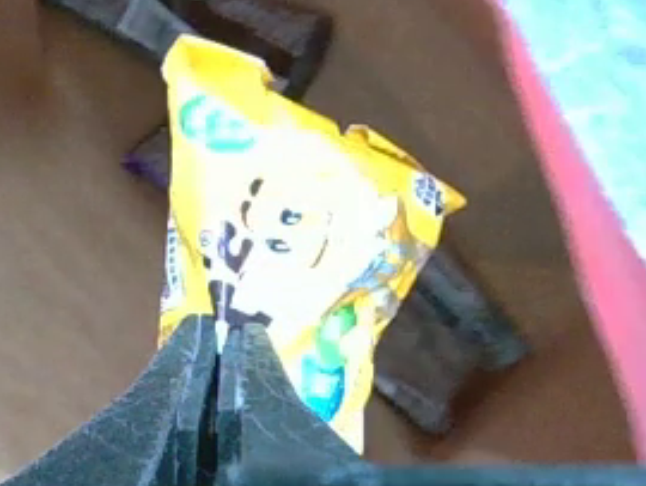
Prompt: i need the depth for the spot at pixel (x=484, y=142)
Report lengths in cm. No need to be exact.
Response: The depth of the spot at pixel (x=484, y=142) is 42 cm.

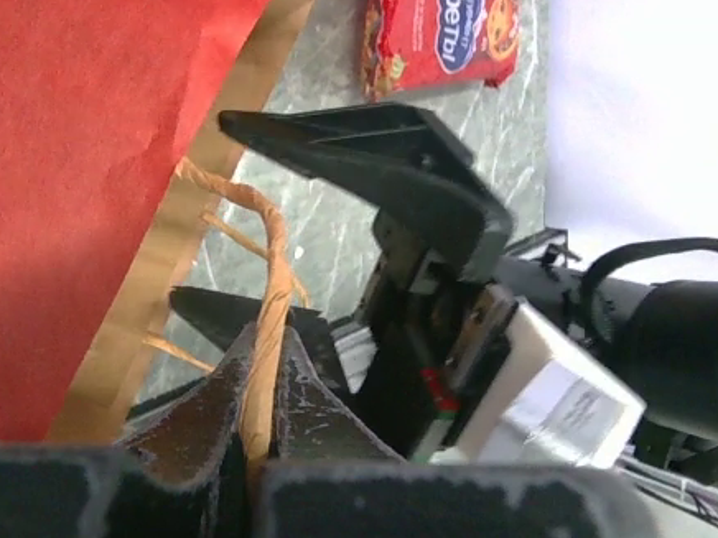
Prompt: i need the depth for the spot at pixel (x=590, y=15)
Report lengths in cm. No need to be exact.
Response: The depth of the spot at pixel (x=590, y=15) is 80 cm.

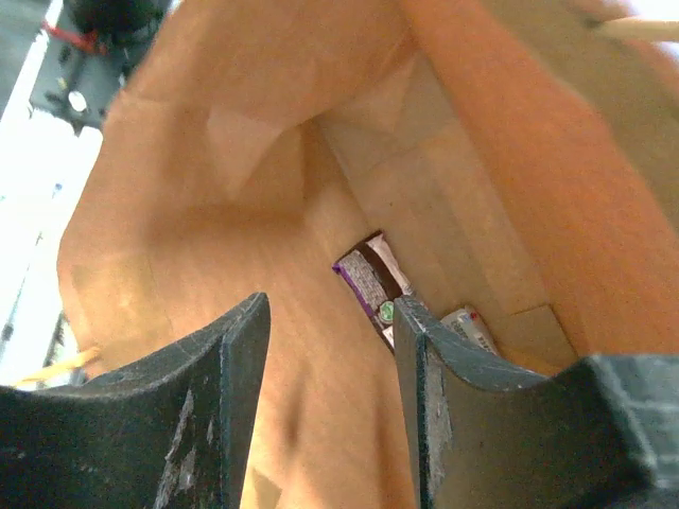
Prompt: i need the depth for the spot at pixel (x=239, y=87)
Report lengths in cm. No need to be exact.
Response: The depth of the spot at pixel (x=239, y=87) is 21 cm.

